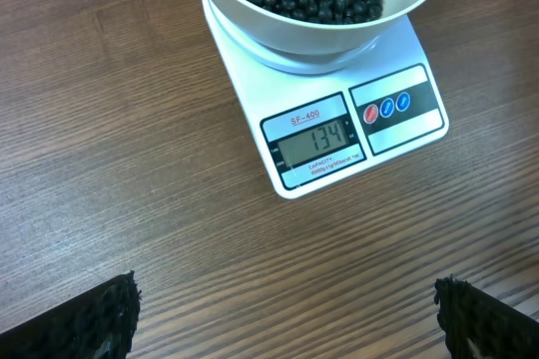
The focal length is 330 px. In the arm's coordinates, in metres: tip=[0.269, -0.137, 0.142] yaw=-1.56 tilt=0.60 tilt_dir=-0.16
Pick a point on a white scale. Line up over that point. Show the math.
White scale: pixel (336, 121)
Going straight down, the gripper lands at: (272, 251)
Offset right in the picture ~ 0.046 m
Offset up in the picture ~ 0.098 m
Picture right, in the arm's axes = (cos(yaw), sin(yaw)) = (cos(-1.56), sin(-1.56)) = (0.011, -1.000)
Picture up, in the arm's axes = (-sin(yaw), cos(yaw)) = (1.000, 0.011)
Move = offset right * picture right + offset up * picture up = 0.046 * (0.011, -1.000) + 0.098 * (1.000, 0.011) = (0.099, -0.045) m
Target = tip + move = (0.269, -0.137) + (0.099, -0.045) = (0.368, -0.182) m
Distance to move = sqrt(0.099**2 + (-0.045)**2) = 0.109 m
Lined up before the move (within 0.02 m)? 0.109 >= 0.02, so no
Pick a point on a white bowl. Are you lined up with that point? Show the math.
White bowl: pixel (293, 36)
Going straight down, the gripper lands at: (272, 251)
Offset right in the picture ~ 0.005 m
Offset up in the picture ~ 0.121 m
Picture right, in the arm's axes = (cos(yaw), sin(yaw)) = (cos(-1.56), sin(-1.56)) = (0.011, -1.000)
Picture up, in the arm's axes = (-sin(yaw), cos(yaw)) = (1.000, 0.011)
Move = offset right * picture right + offset up * picture up = 0.005 * (0.011, -1.000) + 0.121 * (1.000, 0.011) = (0.121, -0.004) m
Target = tip + move = (0.269, -0.137) + (0.121, -0.004) = (0.390, -0.141) m
Distance to move = sqrt(0.121**2 + (-0.004)**2) = 0.121 m
Lined up (within 0.02 m)? 0.121 >= 0.02, so no
